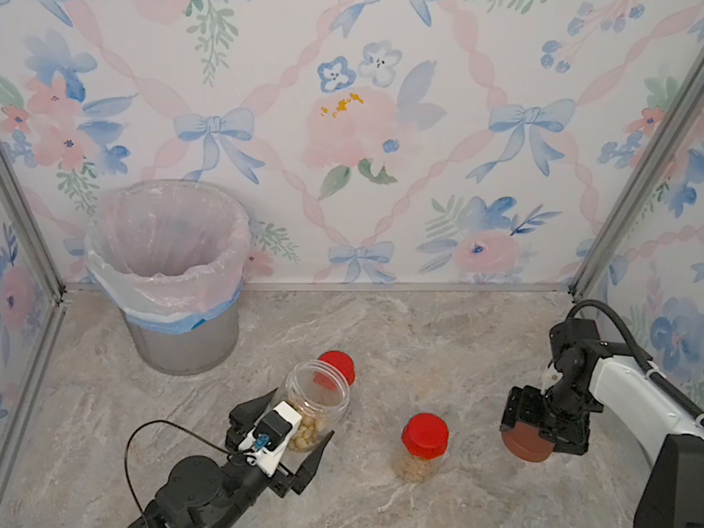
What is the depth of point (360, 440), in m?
0.998
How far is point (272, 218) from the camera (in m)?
1.137
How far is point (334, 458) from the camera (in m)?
0.975
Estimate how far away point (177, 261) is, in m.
1.072
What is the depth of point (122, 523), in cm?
89.8
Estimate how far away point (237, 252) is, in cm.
89.9
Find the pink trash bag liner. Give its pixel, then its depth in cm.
(171, 255), 106.9 cm
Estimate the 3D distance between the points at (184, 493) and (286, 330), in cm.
63.6
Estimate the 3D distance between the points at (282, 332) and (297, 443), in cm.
49.0
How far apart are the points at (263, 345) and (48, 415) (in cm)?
43.3
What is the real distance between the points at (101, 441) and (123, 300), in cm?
27.4
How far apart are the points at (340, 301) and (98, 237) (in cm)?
52.6
